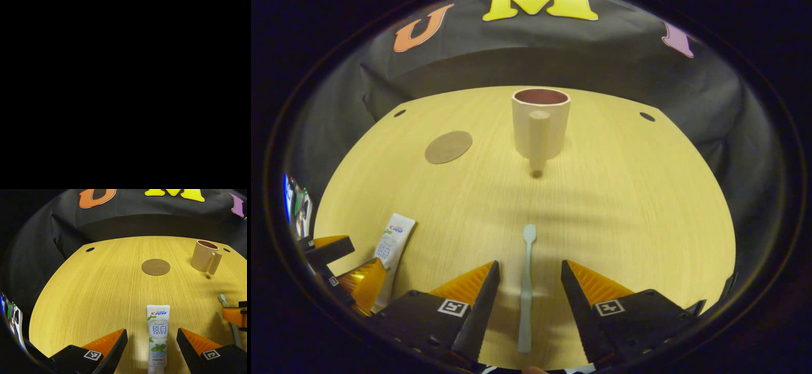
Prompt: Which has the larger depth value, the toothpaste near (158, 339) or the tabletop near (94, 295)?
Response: the tabletop

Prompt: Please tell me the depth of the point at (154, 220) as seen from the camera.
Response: ~0.421 meters

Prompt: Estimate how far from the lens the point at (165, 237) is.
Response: ~0.450 meters

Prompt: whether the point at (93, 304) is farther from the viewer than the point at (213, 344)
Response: yes

